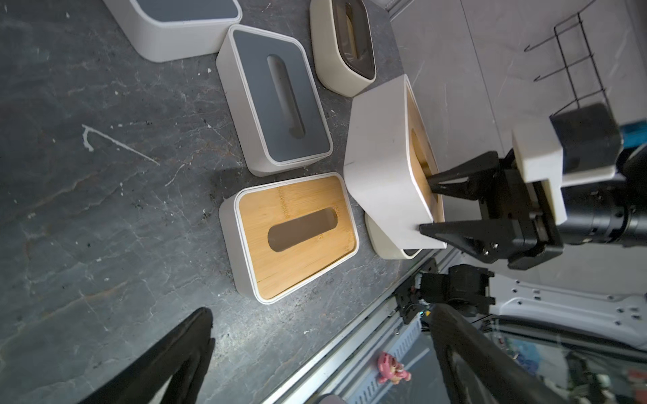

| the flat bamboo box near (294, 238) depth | 0.282 metres |
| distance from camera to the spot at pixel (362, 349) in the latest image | 0.397 metres |
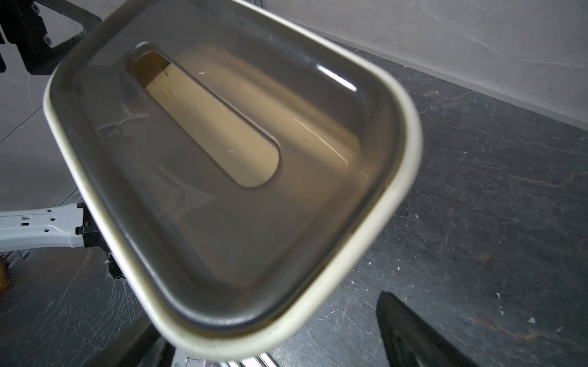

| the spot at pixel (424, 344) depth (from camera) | 0.066 metres |
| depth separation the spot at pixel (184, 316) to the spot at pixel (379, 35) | 0.497 metres |
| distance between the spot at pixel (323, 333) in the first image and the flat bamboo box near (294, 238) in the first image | 0.170 metres |
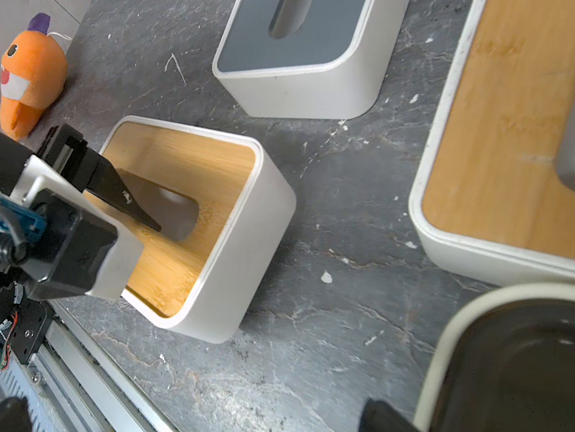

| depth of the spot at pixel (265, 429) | 0.240 metres |
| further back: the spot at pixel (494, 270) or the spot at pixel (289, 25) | the spot at pixel (289, 25) |
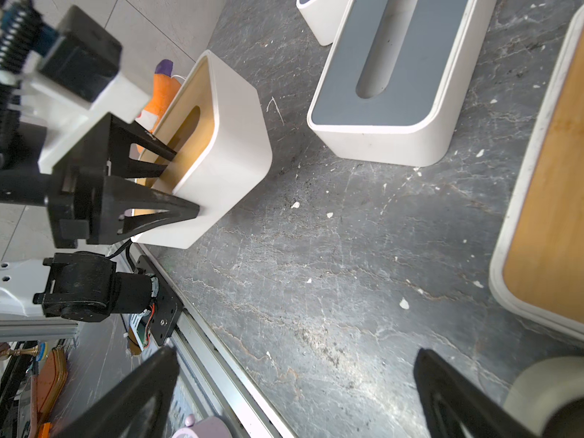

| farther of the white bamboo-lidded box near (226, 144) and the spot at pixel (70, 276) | the spot at pixel (70, 276) |
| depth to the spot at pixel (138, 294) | 0.414 metres |
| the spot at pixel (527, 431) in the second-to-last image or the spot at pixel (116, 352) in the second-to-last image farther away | the spot at pixel (116, 352) in the second-to-last image |
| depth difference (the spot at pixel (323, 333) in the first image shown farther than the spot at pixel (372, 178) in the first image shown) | 0.161 metres |
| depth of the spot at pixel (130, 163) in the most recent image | 0.220 metres |
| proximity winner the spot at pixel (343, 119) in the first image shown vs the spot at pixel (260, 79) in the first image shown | the spot at pixel (260, 79) in the first image shown |
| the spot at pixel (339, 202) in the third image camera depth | 0.273 metres |
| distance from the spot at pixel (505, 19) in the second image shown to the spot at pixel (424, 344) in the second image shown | 0.611 metres |
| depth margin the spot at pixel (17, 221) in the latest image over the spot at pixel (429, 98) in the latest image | 0.370 metres |
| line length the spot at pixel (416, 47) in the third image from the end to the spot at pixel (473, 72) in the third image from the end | 0.140 metres |
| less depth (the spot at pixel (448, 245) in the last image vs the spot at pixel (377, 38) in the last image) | the spot at pixel (448, 245) in the last image |
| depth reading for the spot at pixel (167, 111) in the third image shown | 0.392 metres |
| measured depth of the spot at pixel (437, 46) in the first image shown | 0.711 metres |
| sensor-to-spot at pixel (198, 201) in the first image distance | 0.273 metres |
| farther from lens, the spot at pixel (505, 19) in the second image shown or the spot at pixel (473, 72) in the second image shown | the spot at pixel (473, 72) in the second image shown |
